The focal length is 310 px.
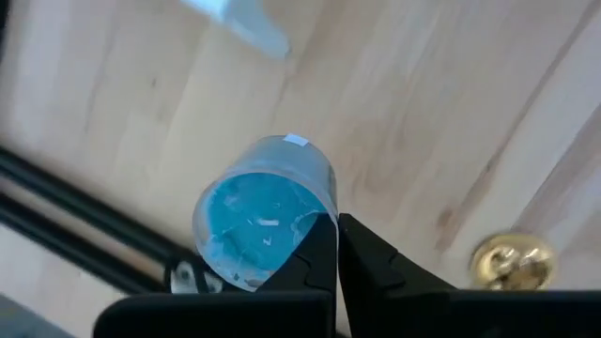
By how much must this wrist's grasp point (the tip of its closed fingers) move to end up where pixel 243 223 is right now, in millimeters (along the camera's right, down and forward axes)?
(-34, 1, 11)

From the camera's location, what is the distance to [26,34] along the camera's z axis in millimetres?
321

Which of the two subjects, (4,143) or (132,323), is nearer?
(132,323)

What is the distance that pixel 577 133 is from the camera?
0.254 m

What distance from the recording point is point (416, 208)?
0.290 metres

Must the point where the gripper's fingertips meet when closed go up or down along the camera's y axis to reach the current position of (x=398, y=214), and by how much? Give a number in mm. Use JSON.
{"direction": "down", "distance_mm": 22}

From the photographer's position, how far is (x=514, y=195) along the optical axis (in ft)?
0.895

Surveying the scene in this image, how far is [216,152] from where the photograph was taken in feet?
1.026

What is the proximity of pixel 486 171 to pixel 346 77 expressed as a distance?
15.3 centimetres

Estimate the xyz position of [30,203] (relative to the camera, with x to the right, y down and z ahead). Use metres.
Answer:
(-0.326, 0.037, 0.360)

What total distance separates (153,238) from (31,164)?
0.574 ft

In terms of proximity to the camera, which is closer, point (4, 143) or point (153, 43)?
point (153, 43)

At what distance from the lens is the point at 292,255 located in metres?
0.074

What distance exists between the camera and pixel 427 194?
0.938ft

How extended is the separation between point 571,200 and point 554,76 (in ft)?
0.360

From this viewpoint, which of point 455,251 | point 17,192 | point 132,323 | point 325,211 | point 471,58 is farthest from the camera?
point 17,192

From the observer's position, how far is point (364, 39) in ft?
0.877

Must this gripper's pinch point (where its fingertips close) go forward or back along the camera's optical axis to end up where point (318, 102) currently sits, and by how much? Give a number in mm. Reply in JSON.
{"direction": "forward", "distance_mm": 176}

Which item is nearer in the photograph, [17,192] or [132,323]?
[132,323]

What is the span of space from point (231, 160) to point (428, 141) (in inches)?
7.54

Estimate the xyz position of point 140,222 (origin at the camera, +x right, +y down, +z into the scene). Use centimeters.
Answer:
(-18.6, 5.8, 34.6)

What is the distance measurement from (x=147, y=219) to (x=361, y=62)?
283 millimetres

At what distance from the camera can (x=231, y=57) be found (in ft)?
0.950

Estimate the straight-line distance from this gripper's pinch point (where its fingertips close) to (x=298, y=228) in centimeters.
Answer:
1.5

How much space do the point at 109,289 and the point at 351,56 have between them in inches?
15.06

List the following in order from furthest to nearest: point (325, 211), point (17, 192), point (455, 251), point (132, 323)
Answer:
point (17, 192) > point (455, 251) > point (325, 211) > point (132, 323)

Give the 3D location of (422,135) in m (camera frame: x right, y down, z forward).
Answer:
(0.108, -0.033, 0.276)
